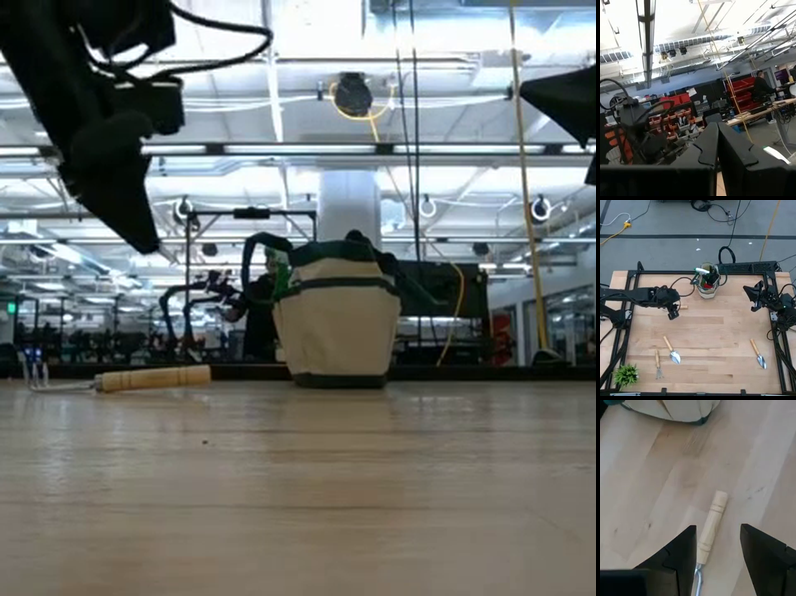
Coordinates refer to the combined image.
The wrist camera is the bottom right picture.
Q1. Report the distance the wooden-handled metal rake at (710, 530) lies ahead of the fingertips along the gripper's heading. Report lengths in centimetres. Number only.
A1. 9.8

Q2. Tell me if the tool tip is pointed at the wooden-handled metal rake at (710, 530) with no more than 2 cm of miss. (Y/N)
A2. N.

